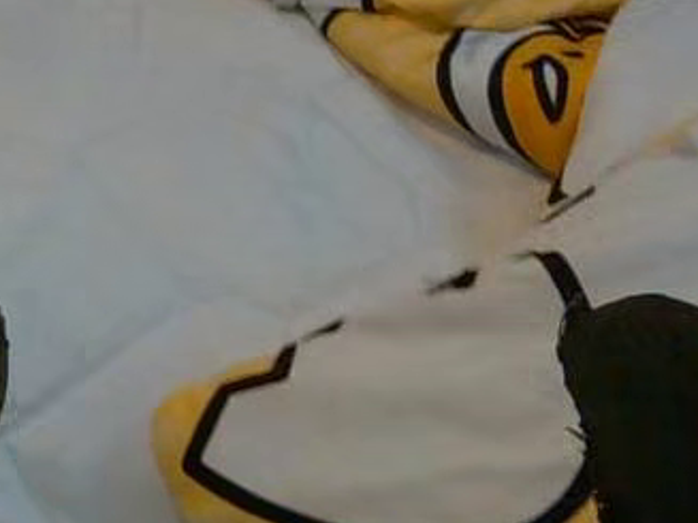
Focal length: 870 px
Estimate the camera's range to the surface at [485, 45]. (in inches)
14.7in.
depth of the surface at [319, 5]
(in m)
0.413m.
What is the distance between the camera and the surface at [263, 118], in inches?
14.6in.
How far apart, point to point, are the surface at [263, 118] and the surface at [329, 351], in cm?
14.5cm.
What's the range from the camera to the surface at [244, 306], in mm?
302mm.
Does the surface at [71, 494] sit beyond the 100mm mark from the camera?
Yes.
